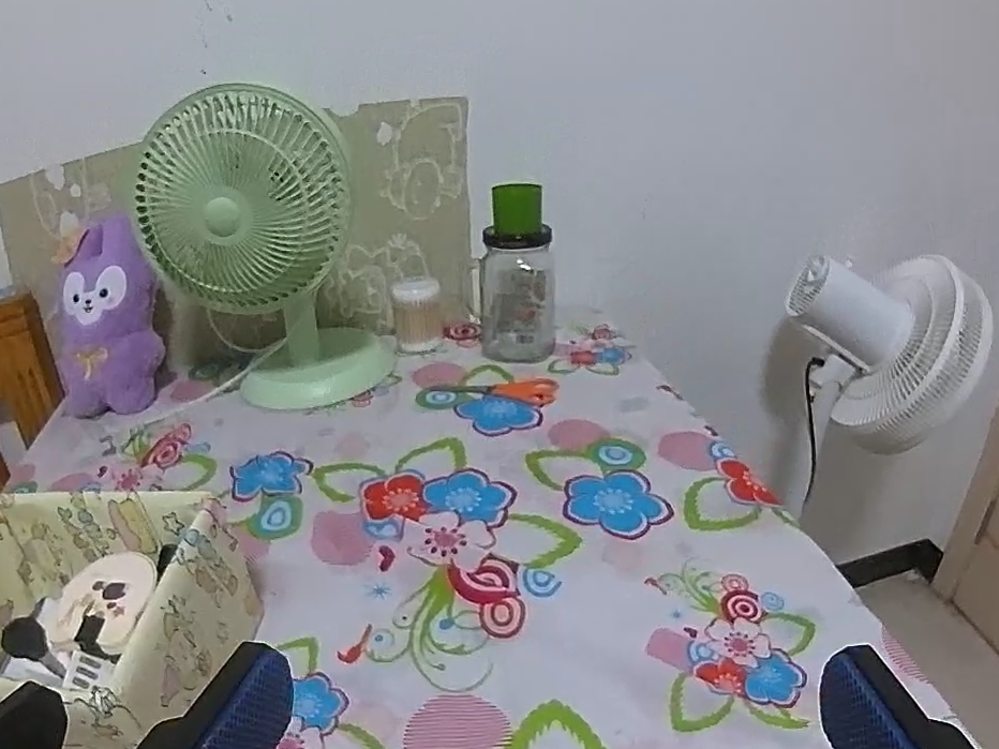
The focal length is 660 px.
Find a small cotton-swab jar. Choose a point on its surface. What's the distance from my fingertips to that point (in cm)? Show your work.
Where the fingertips would meet: at (560, 647), depth ~ 12.9 cm
Small cotton-swab jar: at (419, 323), depth ~ 71.8 cm
Ahead = object depth - fingertip depth = 71.8 - 12.9 = 58.9 cm
Right of the fingertips ~ -15.2 cm
Down from the fingertips ~ -19.6 cm
Straight-line distance = sqrt(ahead**2 + right**2 + down**2) = sqrt(58.9**2 + (-15.2)**2 + (-19.6)**2) = 63.9 cm
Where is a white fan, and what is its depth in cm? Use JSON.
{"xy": [908, 338], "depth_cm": 75.5}
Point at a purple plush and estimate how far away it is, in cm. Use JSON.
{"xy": [109, 347], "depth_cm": 59.0}
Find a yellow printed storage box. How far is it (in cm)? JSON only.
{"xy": [20, 551], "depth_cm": 34.6}
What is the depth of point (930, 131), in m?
0.816
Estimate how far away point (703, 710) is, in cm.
33.5
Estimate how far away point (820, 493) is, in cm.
117.0
